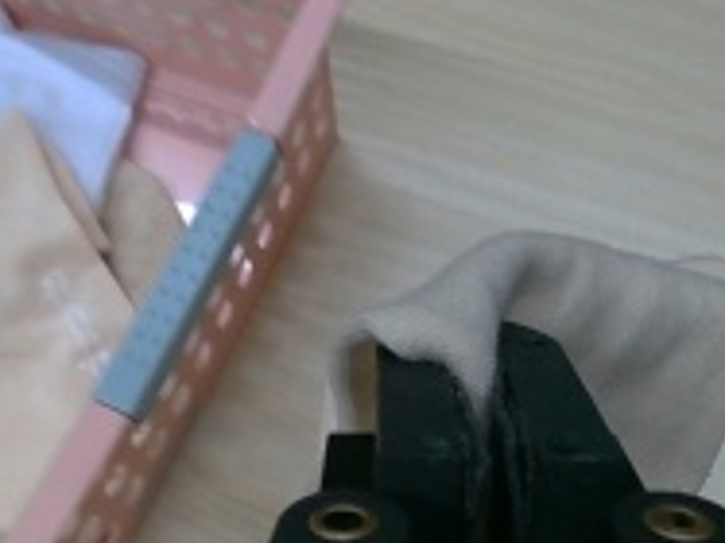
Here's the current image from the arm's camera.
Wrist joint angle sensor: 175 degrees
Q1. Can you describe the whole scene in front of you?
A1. My black gripper is pinching a piece of greyish cloth over a light wood-grain surface. To the left is a pink plastic basket with holes in its sides and a blue-grey handle, with beige and pale blue fabric-like items inside.

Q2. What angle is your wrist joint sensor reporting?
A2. My wrist joint sensor reports 175 degrees.

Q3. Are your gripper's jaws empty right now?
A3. No, a piece of fabric is held between them.

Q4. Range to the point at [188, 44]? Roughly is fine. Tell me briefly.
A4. The distance between the lens and the point at [188, 44] is 31 cm.

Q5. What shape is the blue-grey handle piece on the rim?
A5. A long, narrow rectangle

